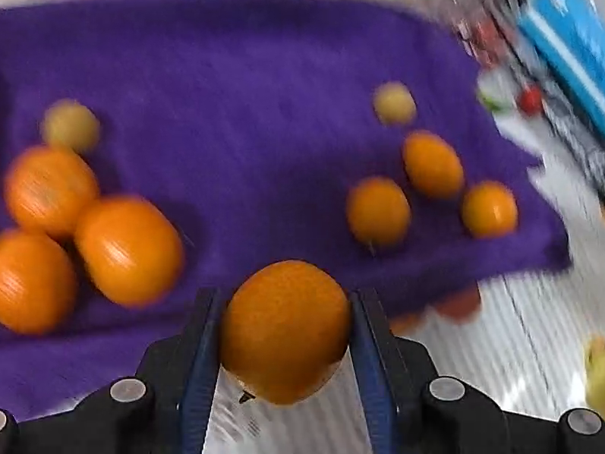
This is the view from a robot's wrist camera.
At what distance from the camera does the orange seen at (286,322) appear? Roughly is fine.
4 inches
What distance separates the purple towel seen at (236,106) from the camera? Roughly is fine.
11 inches
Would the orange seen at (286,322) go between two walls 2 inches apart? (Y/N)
Y
